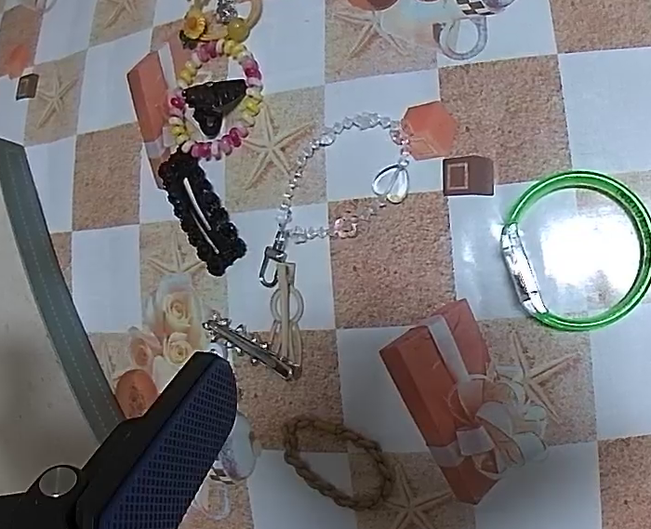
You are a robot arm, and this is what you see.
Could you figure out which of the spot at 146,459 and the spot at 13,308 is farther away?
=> spot at 13,308
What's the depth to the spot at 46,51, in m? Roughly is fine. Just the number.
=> 0.40
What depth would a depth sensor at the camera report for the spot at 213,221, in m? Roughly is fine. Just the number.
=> 0.33
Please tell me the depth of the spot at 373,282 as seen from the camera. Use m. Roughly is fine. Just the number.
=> 0.29
